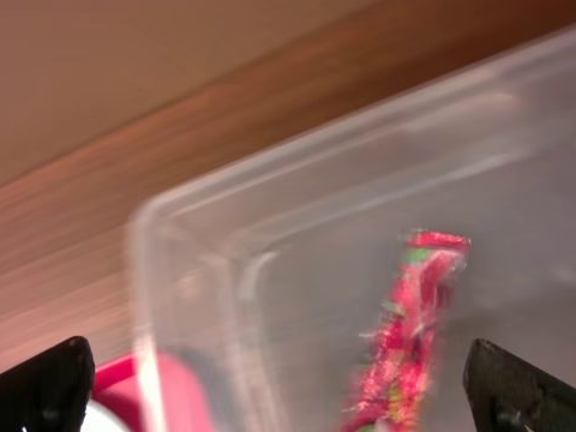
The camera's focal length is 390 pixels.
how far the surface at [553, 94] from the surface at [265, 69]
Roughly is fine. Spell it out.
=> Two hundred fifteen millimetres.
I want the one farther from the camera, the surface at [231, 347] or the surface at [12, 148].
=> The surface at [12, 148].
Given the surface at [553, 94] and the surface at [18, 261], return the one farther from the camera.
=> The surface at [18, 261].
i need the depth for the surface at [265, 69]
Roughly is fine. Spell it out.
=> Three hundred thirty-six millimetres.
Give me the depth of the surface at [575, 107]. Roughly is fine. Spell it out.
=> Two hundred twenty-eight millimetres.
